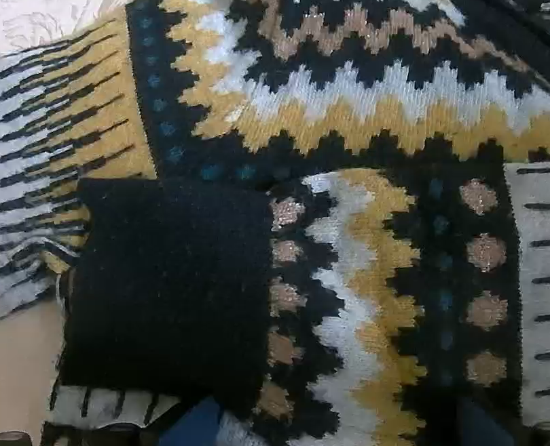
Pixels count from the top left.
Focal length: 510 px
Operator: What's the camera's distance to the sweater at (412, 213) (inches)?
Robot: about 5.8 in
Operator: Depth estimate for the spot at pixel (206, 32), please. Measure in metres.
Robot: about 0.191 m
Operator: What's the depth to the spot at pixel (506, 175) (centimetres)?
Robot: about 14.6 cm
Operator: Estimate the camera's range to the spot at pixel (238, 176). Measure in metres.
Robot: about 0.163 m
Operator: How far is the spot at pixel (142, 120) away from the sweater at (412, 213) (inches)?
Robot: about 4.0 in
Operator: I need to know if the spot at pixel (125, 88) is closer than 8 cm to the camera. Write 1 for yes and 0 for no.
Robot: 0
